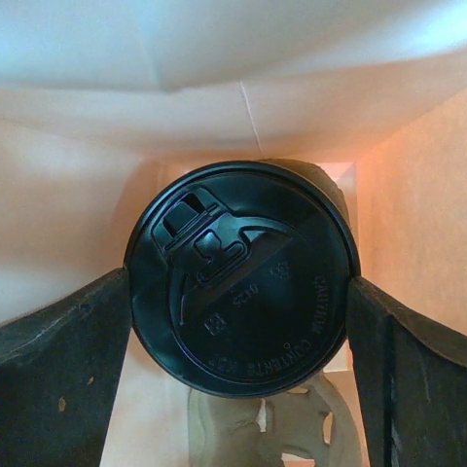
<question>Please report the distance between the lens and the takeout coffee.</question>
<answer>15 centimetres</answer>
